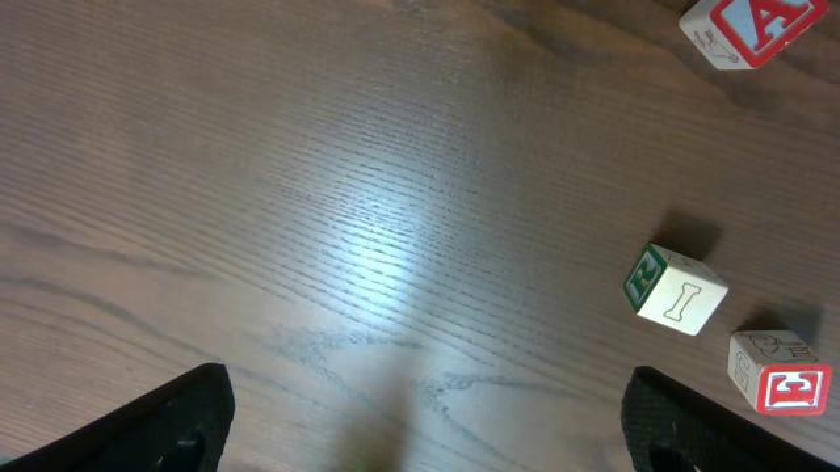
If this photo were flipped upside down, would the cube @ x=675, y=290 appear above the block @ x=780, y=375?
No.
Would nudging the cube @ x=675, y=290 a little to the left in the camera's view make the gap between the cube @ x=675, y=290 and the gripper smaller or larger?
Smaller.
